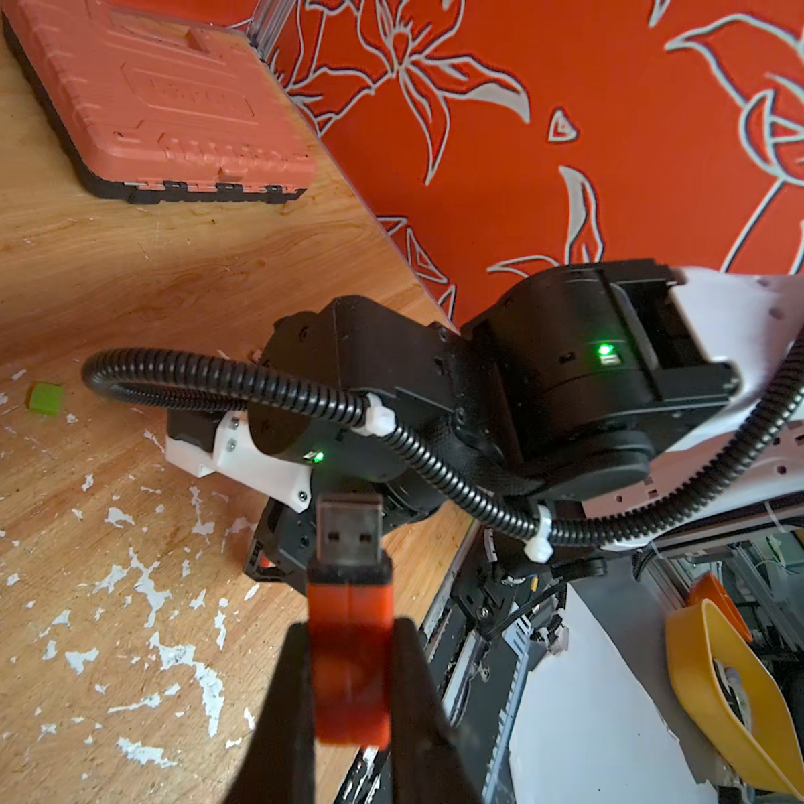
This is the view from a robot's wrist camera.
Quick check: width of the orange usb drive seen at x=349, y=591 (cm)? 1.6cm
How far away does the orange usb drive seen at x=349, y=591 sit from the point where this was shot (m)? 0.084m
